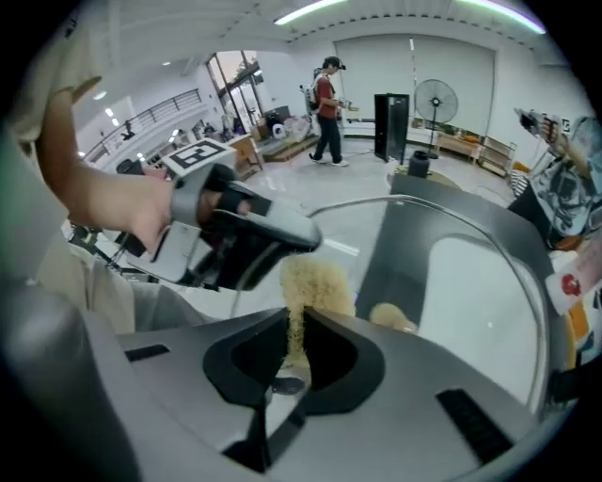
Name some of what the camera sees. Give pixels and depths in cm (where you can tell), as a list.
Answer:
- scrubber [309,283]: 10.9 cm
- person [329,112]: 171.5 cm
- standing fan [435,103]

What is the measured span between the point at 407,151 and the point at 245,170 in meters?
3.443

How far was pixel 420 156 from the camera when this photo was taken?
25.42 inches

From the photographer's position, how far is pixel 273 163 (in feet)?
9.961

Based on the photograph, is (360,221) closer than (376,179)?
Yes

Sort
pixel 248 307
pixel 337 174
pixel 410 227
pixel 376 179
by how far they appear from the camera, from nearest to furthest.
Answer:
pixel 410 227, pixel 248 307, pixel 376 179, pixel 337 174

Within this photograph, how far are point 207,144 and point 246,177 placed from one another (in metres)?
3.140

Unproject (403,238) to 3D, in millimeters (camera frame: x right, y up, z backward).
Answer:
(161, 2, -197)

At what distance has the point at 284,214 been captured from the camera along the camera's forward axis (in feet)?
0.435

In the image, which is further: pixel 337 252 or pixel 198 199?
pixel 337 252

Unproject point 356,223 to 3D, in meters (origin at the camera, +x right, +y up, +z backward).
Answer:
(0.526, 0.156, -1.302)

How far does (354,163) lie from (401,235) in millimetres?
2509

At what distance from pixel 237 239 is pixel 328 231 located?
48.46 inches

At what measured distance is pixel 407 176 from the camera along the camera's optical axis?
0.994 ft

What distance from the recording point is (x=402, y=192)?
26.7 cm

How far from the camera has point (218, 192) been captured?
0.124 metres

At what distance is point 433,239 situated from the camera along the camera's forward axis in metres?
0.182

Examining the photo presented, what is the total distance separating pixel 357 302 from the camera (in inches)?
6.10
